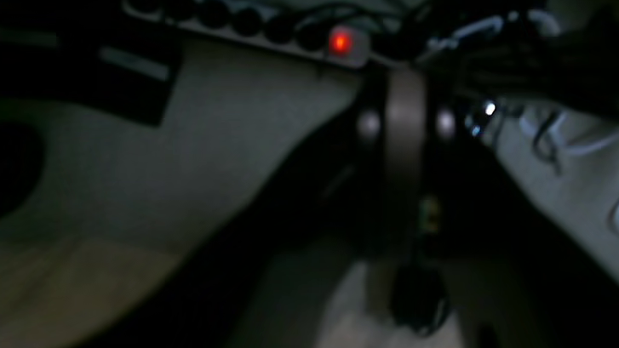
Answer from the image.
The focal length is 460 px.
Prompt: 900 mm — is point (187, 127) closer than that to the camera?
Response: Yes.

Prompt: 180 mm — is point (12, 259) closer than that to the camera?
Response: No.

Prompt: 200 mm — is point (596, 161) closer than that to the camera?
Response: No.

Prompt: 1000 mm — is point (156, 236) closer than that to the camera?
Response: Yes.

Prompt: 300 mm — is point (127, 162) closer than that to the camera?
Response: No.

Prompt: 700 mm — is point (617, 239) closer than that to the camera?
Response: Yes.

